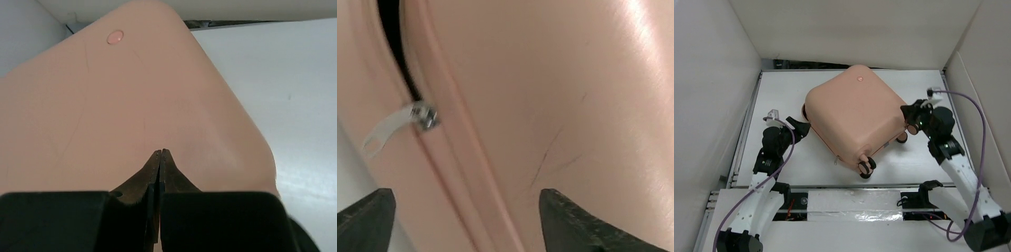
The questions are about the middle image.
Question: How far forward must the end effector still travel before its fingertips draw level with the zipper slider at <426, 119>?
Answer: 54 mm.

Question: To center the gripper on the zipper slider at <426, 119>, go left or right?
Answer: Left.

